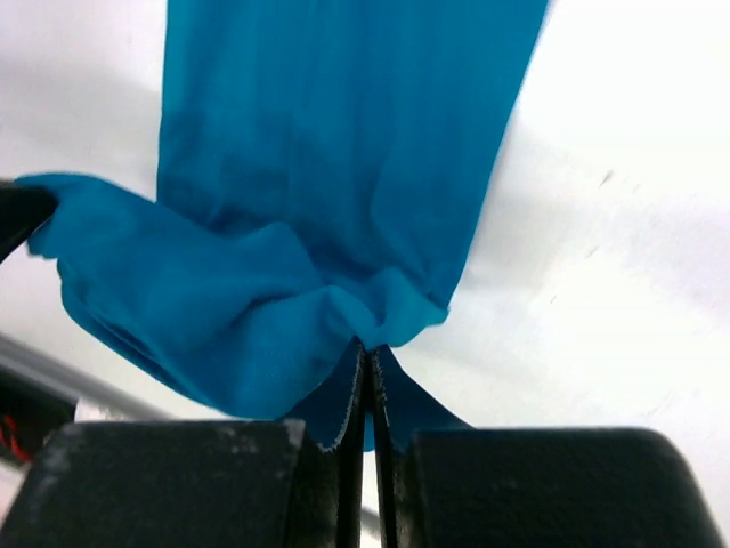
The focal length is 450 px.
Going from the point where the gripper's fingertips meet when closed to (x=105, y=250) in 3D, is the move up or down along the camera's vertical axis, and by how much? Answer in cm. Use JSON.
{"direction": "up", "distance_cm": 3.0}

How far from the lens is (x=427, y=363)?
0.274 metres

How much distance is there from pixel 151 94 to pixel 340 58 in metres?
0.122

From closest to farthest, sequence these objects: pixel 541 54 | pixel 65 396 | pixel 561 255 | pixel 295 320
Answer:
pixel 295 320 → pixel 541 54 → pixel 561 255 → pixel 65 396

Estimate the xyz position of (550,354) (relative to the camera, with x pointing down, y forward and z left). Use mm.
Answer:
(41, 252, -99)

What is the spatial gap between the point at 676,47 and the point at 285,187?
0.198 metres

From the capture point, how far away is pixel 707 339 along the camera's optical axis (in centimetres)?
22.8

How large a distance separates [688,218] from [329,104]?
186 millimetres

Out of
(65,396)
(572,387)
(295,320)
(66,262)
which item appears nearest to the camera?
(295,320)

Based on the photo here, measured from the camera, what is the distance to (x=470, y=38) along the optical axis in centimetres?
20.4

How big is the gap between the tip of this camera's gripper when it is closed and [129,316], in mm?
97

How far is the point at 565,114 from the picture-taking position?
21.3 centimetres

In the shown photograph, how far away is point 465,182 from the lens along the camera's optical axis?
22.8 cm

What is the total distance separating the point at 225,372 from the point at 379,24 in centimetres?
17.3

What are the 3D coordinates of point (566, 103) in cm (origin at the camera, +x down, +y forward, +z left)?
(-8.4, 21.1, -9.1)

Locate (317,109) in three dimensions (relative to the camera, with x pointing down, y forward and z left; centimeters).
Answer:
(-9.0, 23.5, 3.0)

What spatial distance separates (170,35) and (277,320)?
18.7 cm

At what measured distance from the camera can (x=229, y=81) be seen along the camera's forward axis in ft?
0.803

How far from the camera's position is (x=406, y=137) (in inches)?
8.88

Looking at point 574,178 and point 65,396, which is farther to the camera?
point 65,396

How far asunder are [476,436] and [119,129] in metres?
0.312

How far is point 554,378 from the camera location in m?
0.256

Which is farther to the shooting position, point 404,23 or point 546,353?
point 546,353

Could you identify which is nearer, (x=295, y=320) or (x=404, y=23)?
(x=295, y=320)

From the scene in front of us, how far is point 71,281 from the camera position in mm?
188

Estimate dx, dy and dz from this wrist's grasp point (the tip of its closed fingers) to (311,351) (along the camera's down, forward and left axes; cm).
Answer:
(0.7, 0.9, 2.1)

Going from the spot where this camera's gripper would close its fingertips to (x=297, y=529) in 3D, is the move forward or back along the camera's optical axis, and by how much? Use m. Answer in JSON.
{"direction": "back", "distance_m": 0.114}
